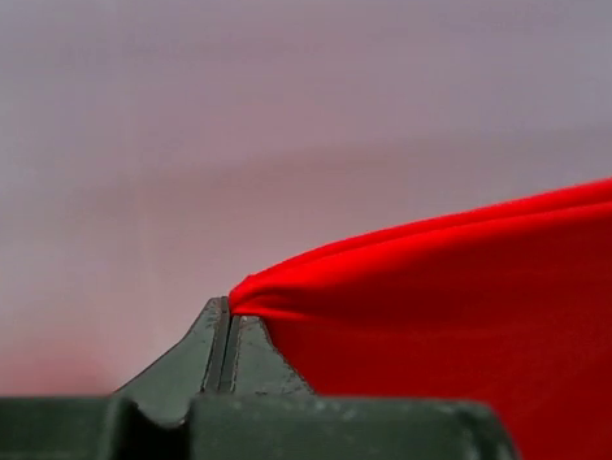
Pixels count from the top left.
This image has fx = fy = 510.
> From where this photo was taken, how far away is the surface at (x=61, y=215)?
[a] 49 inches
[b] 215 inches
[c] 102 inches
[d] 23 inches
[d] 23 inches
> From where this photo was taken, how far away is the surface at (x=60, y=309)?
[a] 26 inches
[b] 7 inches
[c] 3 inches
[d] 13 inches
[a] 26 inches
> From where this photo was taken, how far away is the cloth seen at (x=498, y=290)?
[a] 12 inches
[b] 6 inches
[b] 6 inches
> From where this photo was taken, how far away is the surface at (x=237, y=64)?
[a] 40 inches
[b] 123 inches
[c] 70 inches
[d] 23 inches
[d] 23 inches
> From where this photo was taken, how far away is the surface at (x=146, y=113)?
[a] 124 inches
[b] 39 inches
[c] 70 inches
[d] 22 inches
[d] 22 inches
